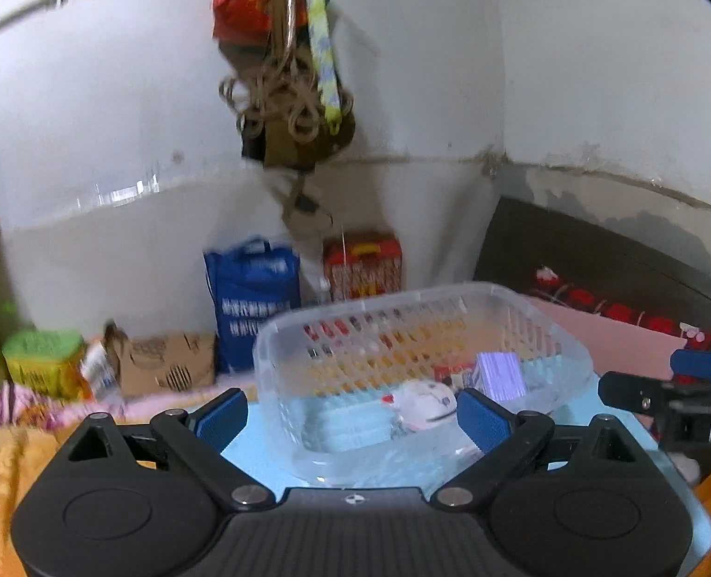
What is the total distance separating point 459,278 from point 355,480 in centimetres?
129.2

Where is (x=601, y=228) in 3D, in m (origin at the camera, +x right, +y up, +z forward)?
(0.782, 0.205, 0.888)

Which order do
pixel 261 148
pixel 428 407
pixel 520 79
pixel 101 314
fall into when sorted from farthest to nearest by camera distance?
pixel 520 79, pixel 101 314, pixel 261 148, pixel 428 407

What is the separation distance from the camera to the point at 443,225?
1256mm

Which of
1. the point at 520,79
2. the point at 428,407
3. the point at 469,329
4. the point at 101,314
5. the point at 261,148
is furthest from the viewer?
the point at 520,79

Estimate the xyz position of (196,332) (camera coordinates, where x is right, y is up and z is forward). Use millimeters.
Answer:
(-493, -132, 992)

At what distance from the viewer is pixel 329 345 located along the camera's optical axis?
356mm

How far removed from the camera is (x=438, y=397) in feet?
1.024

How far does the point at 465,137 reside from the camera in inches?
45.48

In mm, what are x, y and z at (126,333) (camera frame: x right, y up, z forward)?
(-701, -127, 886)

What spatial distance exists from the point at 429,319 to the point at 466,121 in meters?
1.050

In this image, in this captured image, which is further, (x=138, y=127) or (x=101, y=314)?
(x=101, y=314)

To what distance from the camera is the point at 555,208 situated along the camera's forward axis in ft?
3.553

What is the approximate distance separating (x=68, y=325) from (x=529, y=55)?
1845mm

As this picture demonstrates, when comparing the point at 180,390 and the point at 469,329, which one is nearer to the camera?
the point at 469,329

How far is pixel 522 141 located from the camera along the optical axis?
1.150m

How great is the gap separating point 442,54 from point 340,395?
3.865 ft

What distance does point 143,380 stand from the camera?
0.830 meters

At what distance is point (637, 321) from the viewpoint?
27.88 inches

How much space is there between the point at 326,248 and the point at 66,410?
2.989 feet

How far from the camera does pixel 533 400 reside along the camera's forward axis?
0.219 m

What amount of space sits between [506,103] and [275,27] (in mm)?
969

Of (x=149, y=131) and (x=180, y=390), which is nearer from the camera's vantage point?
(x=149, y=131)
